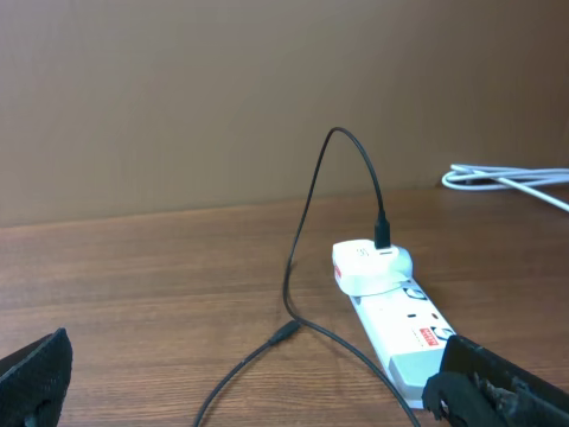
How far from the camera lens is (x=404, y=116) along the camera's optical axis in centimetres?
60.5

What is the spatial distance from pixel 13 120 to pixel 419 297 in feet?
1.973

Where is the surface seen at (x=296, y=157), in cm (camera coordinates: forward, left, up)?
(61.5, -1.9, 8.9)

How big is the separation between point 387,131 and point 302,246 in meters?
0.244

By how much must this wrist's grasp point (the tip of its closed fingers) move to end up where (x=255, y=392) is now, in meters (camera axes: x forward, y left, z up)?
(0.209, 0.016, -0.107)

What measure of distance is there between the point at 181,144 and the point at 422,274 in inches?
15.28

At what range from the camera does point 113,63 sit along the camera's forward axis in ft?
1.725

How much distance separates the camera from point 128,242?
1.773ft

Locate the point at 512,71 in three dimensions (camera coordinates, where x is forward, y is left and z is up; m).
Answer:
(0.590, -0.337, 0.210)

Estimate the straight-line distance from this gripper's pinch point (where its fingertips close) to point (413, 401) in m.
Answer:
0.235

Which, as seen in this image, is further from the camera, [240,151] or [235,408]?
[240,151]

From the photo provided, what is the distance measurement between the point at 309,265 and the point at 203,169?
0.835 feet

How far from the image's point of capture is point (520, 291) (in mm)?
399

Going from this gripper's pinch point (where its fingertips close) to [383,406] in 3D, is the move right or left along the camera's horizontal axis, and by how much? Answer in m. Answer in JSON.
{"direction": "right", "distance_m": 0.080}

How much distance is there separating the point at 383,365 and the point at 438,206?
0.329 m

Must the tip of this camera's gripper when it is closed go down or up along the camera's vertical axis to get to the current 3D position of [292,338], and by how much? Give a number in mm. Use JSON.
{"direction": "down", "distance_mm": 80}

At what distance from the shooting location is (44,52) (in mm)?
510

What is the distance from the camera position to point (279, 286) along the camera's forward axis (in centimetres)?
42.7

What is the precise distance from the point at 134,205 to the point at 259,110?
0.258 metres

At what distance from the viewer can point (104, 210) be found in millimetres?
622

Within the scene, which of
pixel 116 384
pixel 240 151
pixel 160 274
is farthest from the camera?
pixel 240 151

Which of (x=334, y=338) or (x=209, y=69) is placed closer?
(x=334, y=338)

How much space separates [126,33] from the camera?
0.512 meters

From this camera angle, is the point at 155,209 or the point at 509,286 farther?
the point at 155,209

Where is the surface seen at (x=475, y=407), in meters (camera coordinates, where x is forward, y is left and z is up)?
(0.083, -0.040, -0.041)

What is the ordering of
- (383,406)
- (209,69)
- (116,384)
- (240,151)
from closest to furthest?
(383,406)
(116,384)
(209,69)
(240,151)

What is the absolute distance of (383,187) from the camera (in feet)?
2.144
